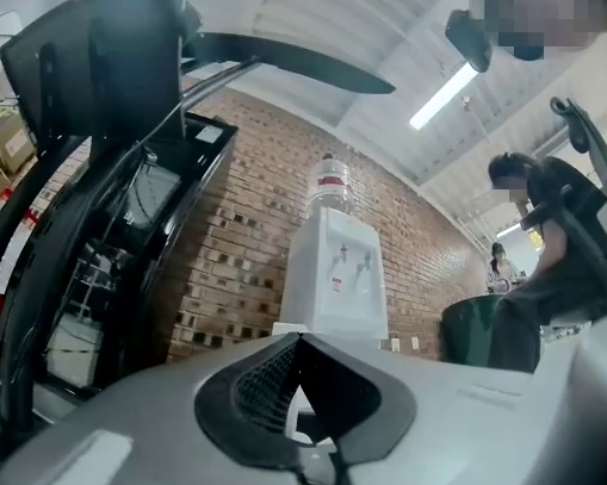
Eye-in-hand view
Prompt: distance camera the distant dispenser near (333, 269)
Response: 576mm

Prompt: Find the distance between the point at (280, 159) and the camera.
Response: 1254mm

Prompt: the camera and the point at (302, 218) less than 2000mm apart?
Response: yep

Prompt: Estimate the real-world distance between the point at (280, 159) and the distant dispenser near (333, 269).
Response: 1012mm

